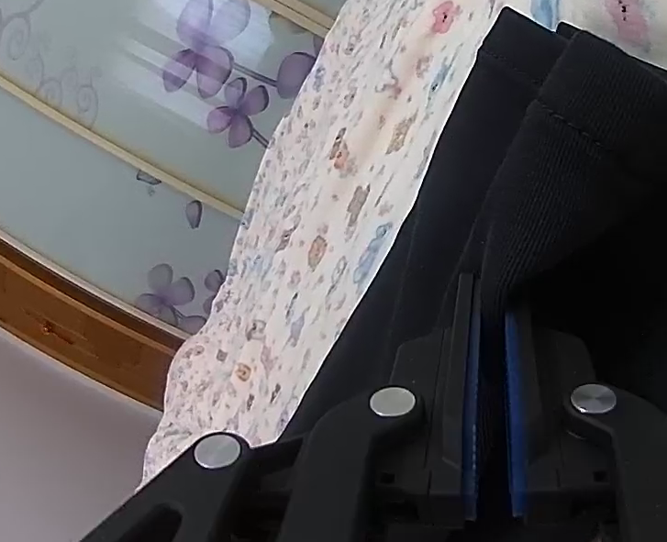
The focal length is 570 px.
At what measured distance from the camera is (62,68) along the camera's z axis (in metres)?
2.189

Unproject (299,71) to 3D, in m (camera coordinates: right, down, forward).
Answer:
(-0.158, -0.788, 2.196)

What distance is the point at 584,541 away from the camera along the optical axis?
0.374ft

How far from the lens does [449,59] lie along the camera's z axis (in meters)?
0.367

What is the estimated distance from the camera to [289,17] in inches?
82.54

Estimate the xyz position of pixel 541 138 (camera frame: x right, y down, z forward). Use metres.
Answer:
(0.042, -0.026, 0.106)

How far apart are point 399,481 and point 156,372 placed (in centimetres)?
373.8

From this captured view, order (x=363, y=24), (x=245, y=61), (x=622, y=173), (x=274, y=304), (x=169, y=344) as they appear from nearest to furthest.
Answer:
1. (x=622, y=173)
2. (x=274, y=304)
3. (x=363, y=24)
4. (x=245, y=61)
5. (x=169, y=344)

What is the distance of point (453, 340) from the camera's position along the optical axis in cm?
9.9

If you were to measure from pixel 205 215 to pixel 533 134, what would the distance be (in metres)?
2.470

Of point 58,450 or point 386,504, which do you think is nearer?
point 386,504

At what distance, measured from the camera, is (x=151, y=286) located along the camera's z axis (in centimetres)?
265.8

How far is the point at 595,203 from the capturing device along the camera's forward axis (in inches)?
4.08

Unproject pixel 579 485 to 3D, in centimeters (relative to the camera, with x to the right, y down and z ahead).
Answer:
(3.0, 3.0, 6.6)

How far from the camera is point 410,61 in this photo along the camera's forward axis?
45.5 cm

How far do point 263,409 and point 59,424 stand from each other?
132.28 inches

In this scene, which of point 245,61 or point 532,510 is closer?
point 532,510

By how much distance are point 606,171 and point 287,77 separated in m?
2.250

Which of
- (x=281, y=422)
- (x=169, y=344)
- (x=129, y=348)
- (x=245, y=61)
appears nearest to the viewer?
(x=281, y=422)

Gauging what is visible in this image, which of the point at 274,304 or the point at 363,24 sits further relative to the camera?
the point at 363,24

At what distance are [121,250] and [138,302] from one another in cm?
27.3

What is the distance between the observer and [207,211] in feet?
8.130

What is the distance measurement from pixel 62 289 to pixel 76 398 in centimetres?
124.0
